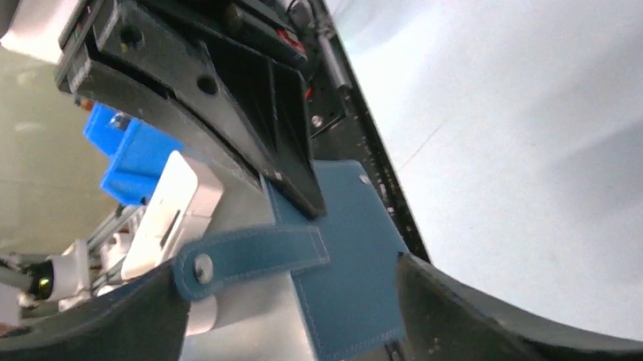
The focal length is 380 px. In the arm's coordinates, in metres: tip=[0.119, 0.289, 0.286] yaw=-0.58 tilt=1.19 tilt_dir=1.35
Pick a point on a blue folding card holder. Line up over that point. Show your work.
Blue folding card holder: pixel (337, 251)
Where the gripper would land: (354, 261)
Error right in the picture ≈ -0.006 m
Error up in the picture ≈ 0.006 m
Picture right, in the arm's axes = (cos(yaw), sin(yaw)) = (cos(-0.58), sin(-0.58)) = (0.836, -0.548)
Picture up, in the arm's axes = (-sin(yaw), cos(yaw)) = (0.548, 0.836)
Move = error right * picture right + error up * picture up = -0.006 * (0.836, -0.548) + 0.006 * (0.548, 0.836) = (-0.002, 0.008) m
Target = tip + move = (0.119, 0.289) + (-0.002, 0.008) = (0.117, 0.297) m
Length of the move = sqrt((-0.002)^2 + 0.008^2) = 0.008 m
Lined up already (within 0.02 m)? 0.008 < 0.02, so yes
